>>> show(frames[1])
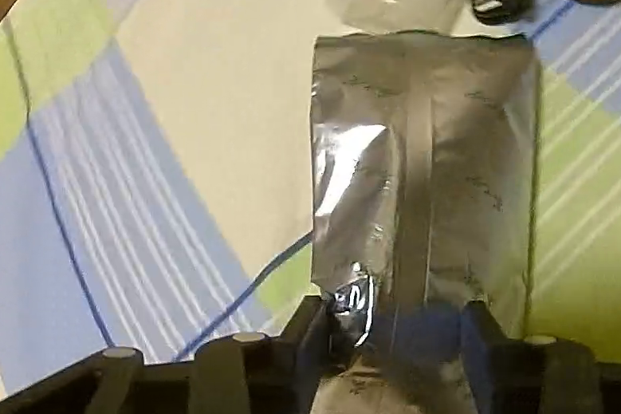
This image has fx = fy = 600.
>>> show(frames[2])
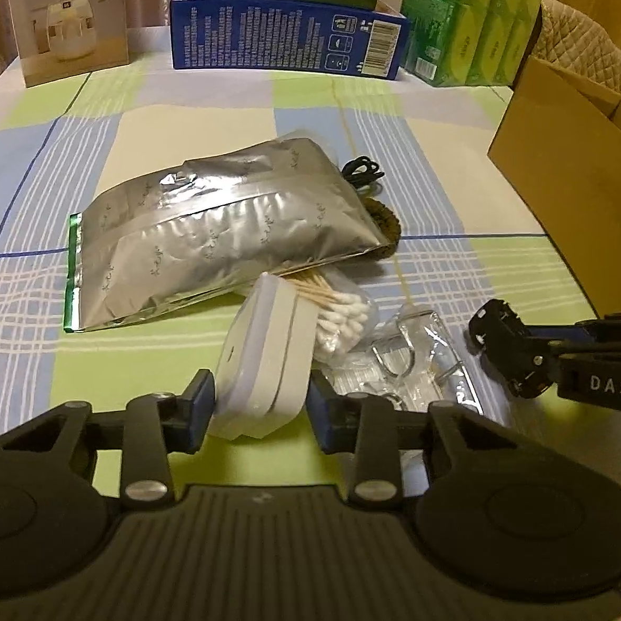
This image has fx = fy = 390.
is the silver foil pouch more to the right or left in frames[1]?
right
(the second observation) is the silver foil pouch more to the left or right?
left
